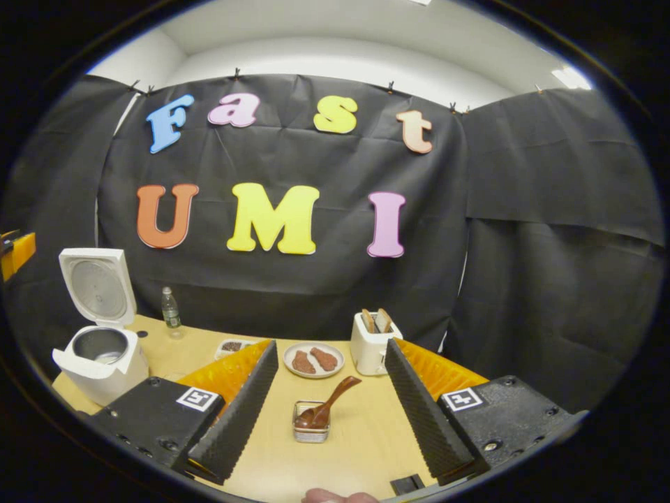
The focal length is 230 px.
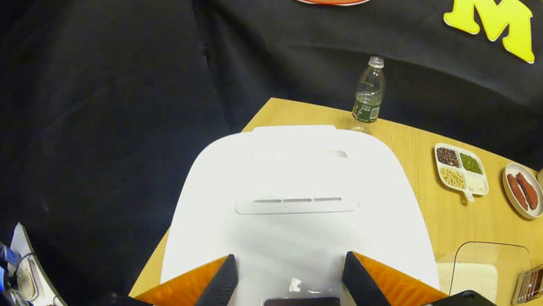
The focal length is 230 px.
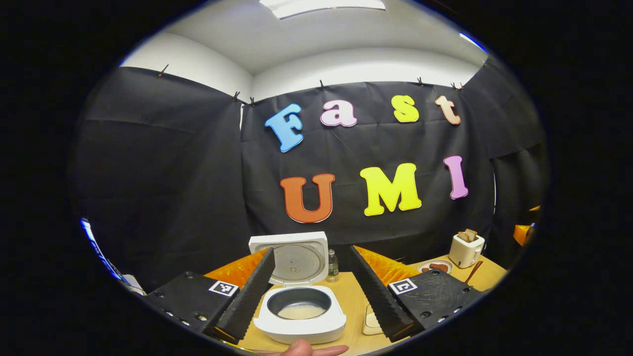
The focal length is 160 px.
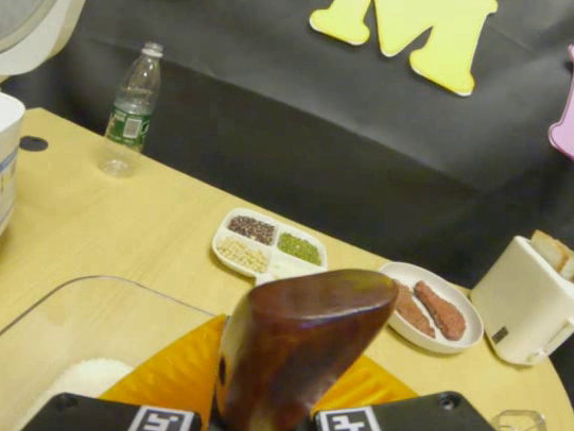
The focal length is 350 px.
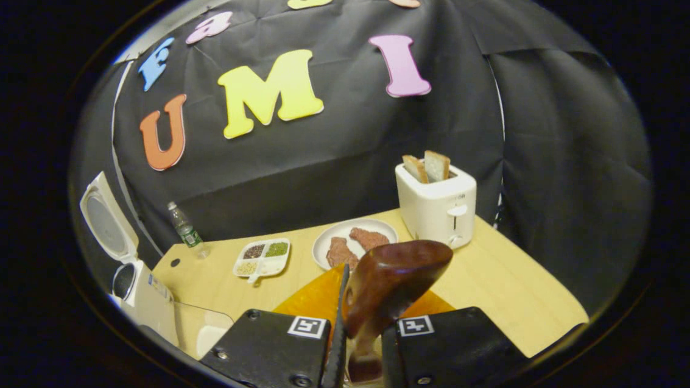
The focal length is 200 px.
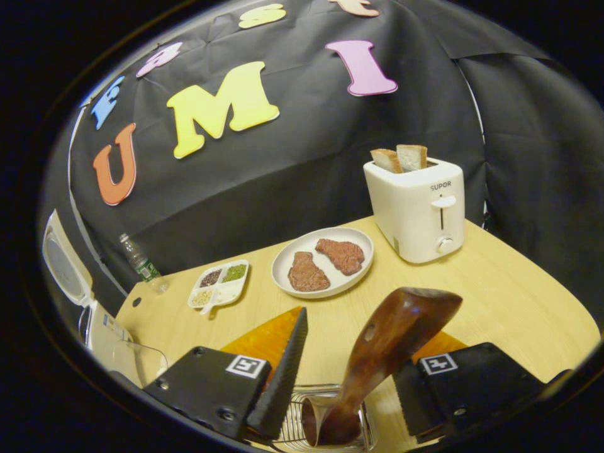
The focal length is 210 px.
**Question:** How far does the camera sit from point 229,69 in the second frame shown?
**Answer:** It's 62.4 centimetres away.

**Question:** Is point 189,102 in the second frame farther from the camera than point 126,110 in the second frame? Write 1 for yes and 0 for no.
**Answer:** 1

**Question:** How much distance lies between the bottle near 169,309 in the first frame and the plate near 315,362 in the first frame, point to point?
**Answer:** Estimated: 55.4 centimetres.

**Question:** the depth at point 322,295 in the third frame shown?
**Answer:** Approximately 35.6 centimetres.

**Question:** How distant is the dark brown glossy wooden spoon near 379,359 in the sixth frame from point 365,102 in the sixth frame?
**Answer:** Somewhere around 67.0 centimetres.

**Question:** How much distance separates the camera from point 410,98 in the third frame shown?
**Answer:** It's roughly 80.3 centimetres from the lens.

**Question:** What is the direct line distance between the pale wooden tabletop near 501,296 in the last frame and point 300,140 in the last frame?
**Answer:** Somewhere around 61.3 centimetres.

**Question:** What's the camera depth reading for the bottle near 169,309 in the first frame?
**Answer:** It's about 60.4 centimetres away.

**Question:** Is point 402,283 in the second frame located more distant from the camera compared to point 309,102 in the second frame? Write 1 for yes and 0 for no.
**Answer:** 0

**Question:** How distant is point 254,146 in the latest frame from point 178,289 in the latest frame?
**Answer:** Just about 51.7 centimetres.

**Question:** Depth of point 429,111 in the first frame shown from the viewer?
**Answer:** 98.7 centimetres from the camera.

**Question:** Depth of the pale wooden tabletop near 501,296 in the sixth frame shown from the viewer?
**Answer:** The camera is 15.7 centimetres from the pale wooden tabletop near 501,296 in the sixth frame shown.

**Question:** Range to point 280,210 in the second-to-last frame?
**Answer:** Close to 67.6 centimetres.

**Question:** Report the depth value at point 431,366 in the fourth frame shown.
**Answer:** Approximately 35.9 centimetres.

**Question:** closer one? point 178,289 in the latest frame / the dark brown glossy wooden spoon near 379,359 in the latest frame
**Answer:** The dark brown glossy wooden spoon near 379,359 in the latest frame, I think.

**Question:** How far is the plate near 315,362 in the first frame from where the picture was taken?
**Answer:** That's 66.0 centimetres.

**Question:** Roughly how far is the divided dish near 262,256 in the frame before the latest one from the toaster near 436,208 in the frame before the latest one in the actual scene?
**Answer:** About 44.3 centimetres.

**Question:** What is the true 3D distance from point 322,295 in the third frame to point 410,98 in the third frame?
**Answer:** They're about 130.0 centimetres apart.

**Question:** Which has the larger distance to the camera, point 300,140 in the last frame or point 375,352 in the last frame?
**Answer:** Point 300,140 in the last frame, it's more distant.

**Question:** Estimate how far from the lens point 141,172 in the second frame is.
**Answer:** Roughly 63.2 centimetres from the viewpoint.

